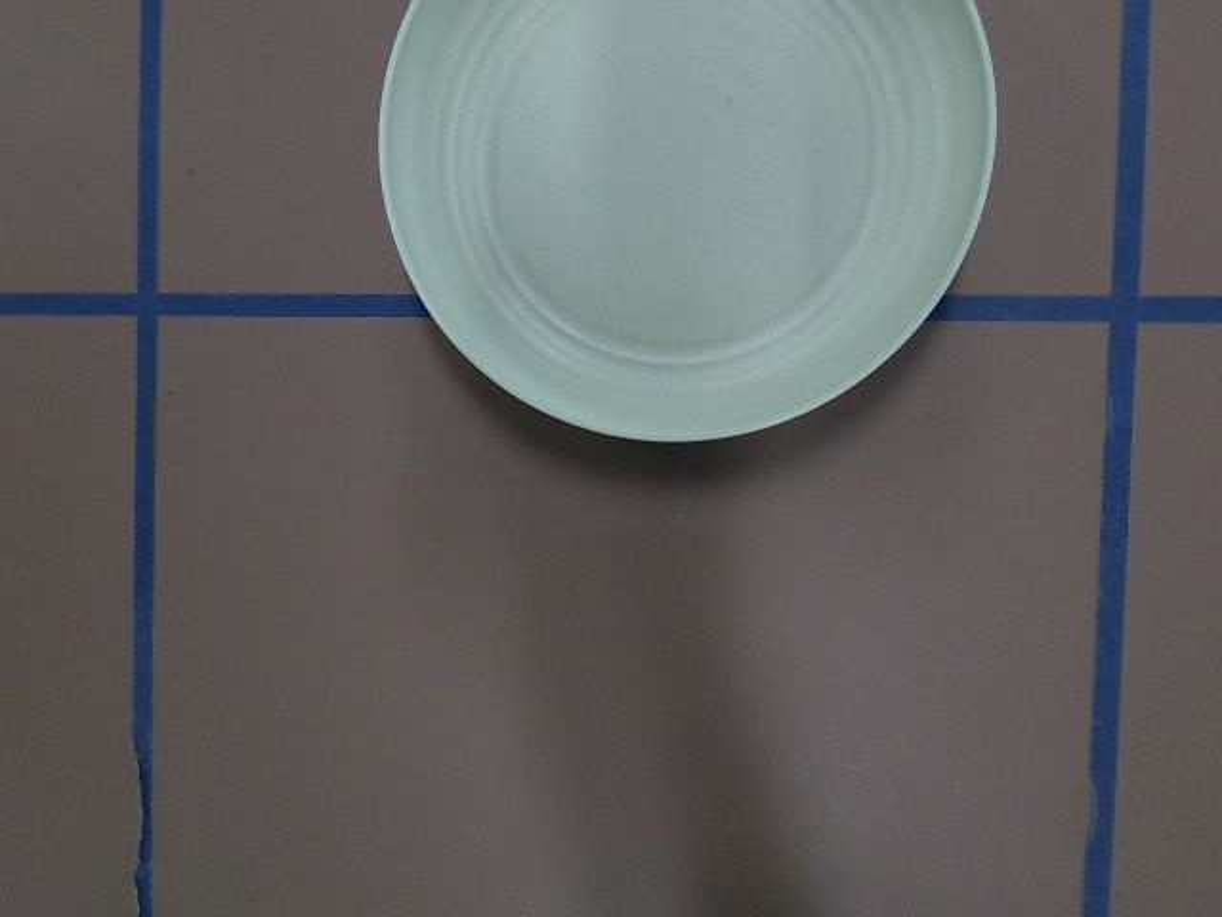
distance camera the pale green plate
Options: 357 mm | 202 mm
357 mm
